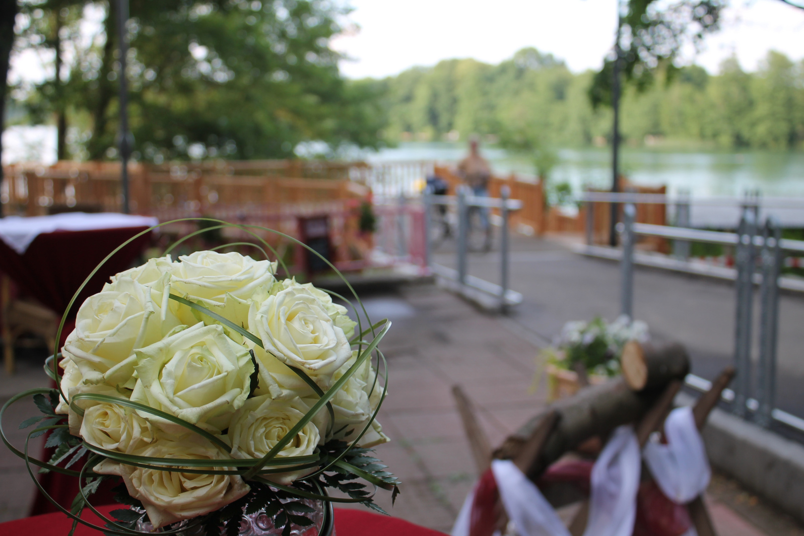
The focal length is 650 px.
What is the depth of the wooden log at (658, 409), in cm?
246.3
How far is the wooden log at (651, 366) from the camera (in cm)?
254.3
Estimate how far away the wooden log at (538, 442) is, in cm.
214.5
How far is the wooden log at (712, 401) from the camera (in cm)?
250.0
